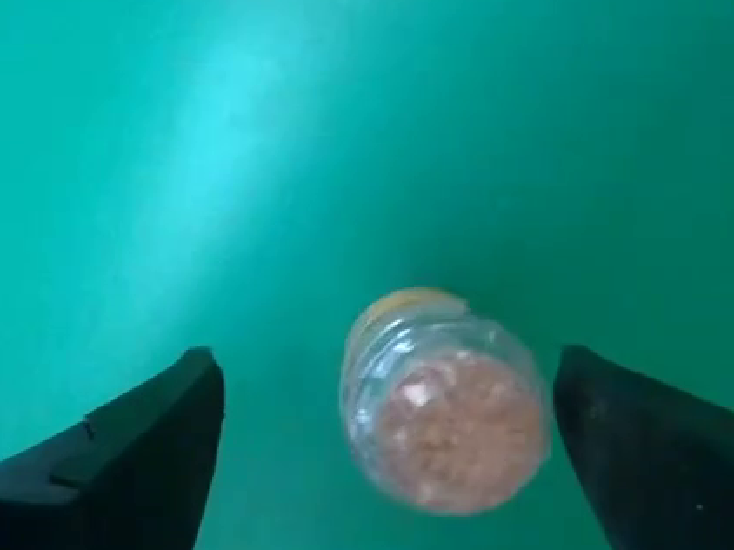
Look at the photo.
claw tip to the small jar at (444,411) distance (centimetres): 1.5
